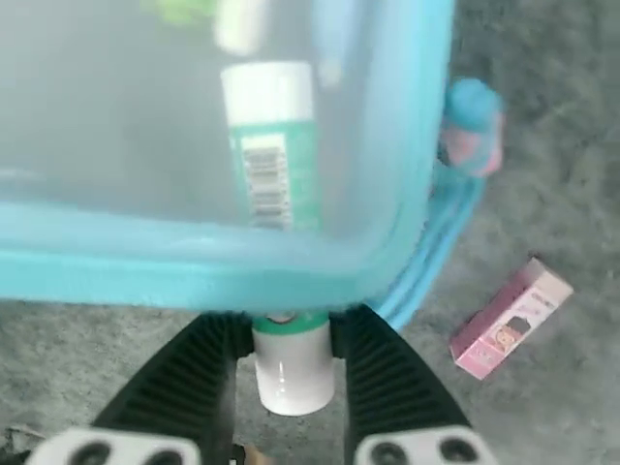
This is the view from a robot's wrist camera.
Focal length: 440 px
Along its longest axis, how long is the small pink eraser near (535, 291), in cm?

5.9 centimeters, roughly.

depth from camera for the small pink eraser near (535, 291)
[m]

The depth is 0.189 meters.

